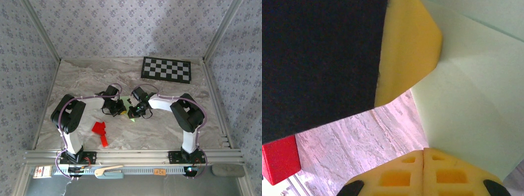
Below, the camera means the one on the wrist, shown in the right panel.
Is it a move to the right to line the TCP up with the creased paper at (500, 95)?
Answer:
Yes
